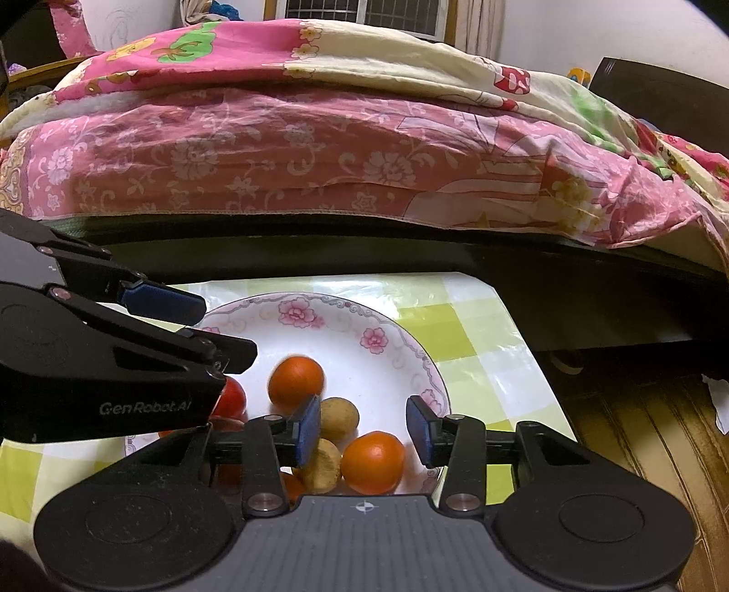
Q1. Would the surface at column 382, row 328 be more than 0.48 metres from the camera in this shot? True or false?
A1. false

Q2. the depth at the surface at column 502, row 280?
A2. 32.3 centimetres

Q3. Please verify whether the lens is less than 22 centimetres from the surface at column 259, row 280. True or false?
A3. false

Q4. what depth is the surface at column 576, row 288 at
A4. 34.3 centimetres

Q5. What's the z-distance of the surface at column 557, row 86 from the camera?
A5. 31.5 centimetres

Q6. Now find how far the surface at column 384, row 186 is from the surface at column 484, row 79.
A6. 17.2 centimetres

